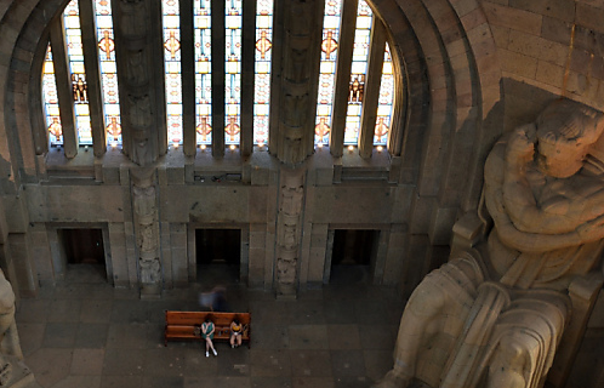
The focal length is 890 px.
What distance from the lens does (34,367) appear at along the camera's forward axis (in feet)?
37.6

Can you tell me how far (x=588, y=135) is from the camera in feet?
31.6

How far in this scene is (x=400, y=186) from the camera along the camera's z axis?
12176 millimetres

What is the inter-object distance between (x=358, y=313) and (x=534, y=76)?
4387 mm

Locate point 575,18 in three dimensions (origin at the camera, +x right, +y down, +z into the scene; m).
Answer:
(2.80, -1.79, 9.52)

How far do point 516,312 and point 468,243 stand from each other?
109cm

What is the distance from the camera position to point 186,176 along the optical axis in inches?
476

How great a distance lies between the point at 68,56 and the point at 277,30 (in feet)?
9.02

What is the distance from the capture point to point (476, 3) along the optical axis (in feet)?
32.8

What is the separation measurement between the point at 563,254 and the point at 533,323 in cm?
87

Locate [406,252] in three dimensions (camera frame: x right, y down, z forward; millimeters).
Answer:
(1452, 827, 12513)

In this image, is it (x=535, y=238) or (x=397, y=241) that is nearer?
(x=535, y=238)

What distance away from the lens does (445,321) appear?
10784mm

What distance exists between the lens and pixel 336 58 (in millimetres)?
11815

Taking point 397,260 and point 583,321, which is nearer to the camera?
point 583,321

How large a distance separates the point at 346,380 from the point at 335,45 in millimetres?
4398

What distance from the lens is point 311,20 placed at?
36.3 ft

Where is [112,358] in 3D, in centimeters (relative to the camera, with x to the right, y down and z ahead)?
(-257, 223, 1175)

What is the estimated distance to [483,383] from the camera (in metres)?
10.7

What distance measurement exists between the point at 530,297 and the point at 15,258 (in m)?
6.87

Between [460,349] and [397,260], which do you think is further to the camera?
[397,260]
